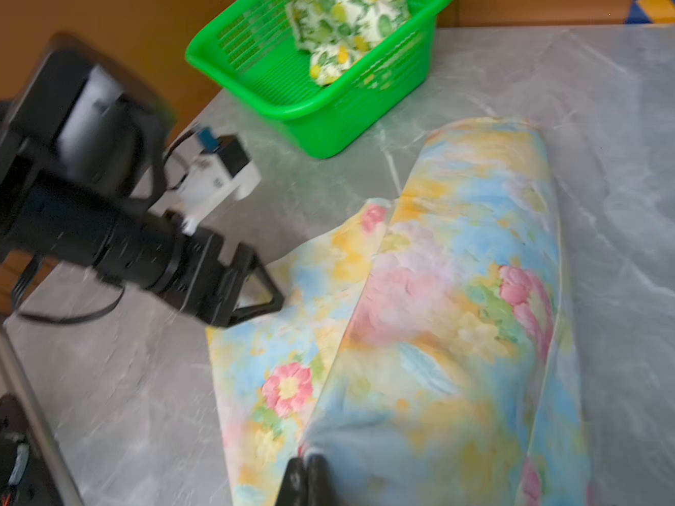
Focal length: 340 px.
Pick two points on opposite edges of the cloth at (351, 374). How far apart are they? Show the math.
Actual size ≈ 29.1 cm
Edges: (215, 390), (575, 350)
Size in pixels = √((575 - 215)² + (390 - 350)²) = 362 px
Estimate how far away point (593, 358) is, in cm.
23.8
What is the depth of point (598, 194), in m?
0.295
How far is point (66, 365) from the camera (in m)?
0.434
